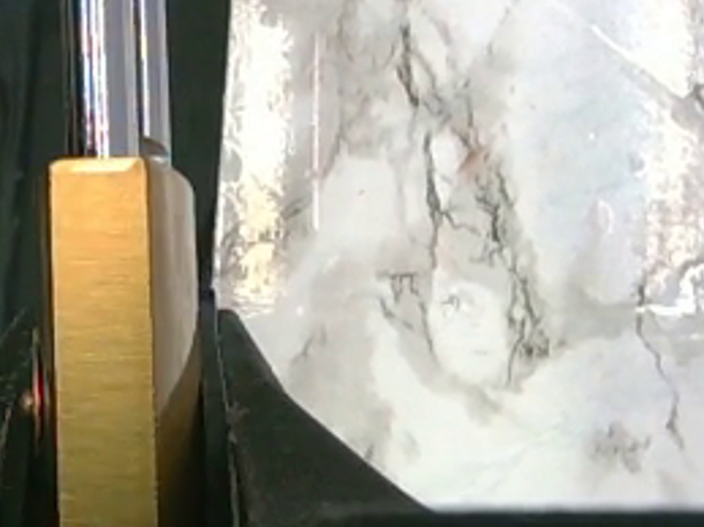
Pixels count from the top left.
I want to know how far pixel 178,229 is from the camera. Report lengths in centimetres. 10.0 centimetres
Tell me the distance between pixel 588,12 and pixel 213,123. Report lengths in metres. 0.139 metres
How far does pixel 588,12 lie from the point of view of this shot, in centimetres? 38.2 centimetres
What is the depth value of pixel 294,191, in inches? 15.4 inches
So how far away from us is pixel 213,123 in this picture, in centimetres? 39.8 centimetres
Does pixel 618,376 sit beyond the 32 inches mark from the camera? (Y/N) N
